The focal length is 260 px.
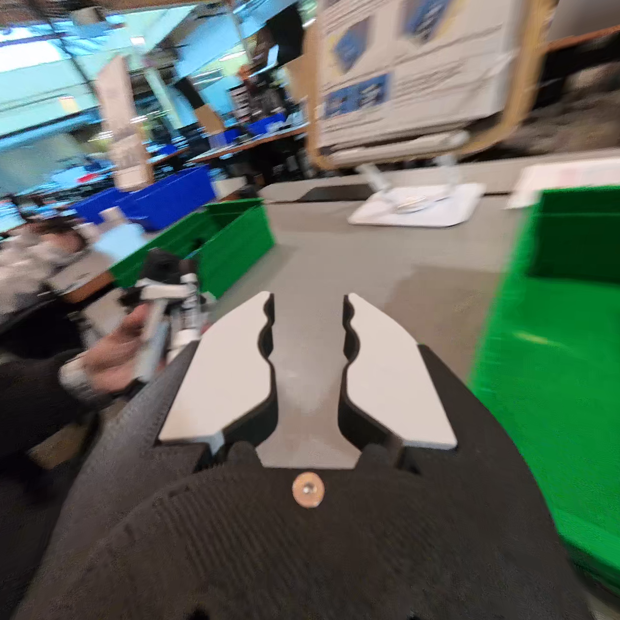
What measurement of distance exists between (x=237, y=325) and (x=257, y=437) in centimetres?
4.3

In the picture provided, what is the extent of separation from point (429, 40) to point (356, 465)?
0.504 metres

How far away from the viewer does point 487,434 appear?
0.214 feet

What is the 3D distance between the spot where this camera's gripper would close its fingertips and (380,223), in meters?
0.439

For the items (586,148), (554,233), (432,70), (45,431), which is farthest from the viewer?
(586,148)

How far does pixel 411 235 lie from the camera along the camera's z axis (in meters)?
0.465

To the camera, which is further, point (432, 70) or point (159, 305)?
point (432, 70)

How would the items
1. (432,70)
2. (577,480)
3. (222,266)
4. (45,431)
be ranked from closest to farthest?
1. (577,480)
2. (45,431)
3. (432,70)
4. (222,266)

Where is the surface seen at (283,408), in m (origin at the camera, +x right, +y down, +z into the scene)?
(-0.030, 0.110, 0.292)

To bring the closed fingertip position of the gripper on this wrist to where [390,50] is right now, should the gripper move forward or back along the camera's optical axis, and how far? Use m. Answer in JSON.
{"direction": "forward", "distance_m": 0.227}

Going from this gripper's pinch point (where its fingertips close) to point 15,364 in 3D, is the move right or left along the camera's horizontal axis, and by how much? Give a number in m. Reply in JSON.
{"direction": "left", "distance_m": 0.361}

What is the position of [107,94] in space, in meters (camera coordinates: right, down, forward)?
(-0.865, -0.920, 1.110)

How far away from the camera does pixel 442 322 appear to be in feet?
1.019

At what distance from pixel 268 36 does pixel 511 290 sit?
2.328 meters

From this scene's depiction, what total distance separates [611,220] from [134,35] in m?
7.814

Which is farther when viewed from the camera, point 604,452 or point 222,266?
point 222,266

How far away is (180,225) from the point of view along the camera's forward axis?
2.015 feet

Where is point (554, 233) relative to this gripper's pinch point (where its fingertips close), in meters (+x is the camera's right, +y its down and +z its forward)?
(0.266, -0.076, 0.137)

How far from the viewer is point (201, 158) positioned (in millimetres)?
2720

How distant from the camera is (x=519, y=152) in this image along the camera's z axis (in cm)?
185.6

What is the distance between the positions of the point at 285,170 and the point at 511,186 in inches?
91.51

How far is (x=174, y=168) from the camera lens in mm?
4191

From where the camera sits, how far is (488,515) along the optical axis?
0.051 meters

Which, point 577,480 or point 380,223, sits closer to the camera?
point 577,480

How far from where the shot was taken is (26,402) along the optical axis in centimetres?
29.9

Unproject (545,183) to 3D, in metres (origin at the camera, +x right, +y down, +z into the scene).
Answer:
(0.414, -0.223, 0.457)

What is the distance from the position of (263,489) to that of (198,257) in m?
0.455
